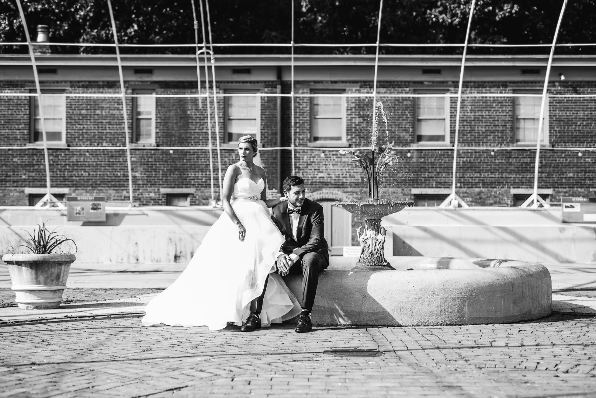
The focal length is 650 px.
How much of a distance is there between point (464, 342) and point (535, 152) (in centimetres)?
1686

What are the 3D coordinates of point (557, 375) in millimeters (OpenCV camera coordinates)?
(1812, 1228, 4543)

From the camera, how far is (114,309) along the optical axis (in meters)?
8.32

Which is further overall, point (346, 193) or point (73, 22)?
point (73, 22)

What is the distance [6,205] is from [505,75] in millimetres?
16868

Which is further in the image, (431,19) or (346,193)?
(431,19)

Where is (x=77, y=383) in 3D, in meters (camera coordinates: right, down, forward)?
(-1.48, 1.23, 4.36)

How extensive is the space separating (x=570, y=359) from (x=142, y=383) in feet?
10.6

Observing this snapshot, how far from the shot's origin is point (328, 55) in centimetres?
2066

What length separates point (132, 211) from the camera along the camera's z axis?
58.9 feet

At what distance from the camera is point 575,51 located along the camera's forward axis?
2739 centimetres

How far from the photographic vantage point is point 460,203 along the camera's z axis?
61.8 ft

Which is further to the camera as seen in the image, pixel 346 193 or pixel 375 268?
pixel 346 193

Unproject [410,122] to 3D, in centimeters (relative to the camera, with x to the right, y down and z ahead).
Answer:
(366, -249, 2117)

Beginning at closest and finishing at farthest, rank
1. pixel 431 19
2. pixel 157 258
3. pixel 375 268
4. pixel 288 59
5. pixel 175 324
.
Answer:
pixel 175 324, pixel 375 268, pixel 157 258, pixel 288 59, pixel 431 19

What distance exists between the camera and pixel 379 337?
6148 mm

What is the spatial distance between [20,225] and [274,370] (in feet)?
48.0

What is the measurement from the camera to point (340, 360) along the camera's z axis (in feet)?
16.6

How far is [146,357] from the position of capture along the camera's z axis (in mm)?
5176

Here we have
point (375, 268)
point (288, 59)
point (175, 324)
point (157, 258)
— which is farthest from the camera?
point (288, 59)

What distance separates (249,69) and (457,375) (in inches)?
701

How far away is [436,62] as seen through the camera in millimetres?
20922

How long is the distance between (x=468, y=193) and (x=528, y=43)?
10786mm
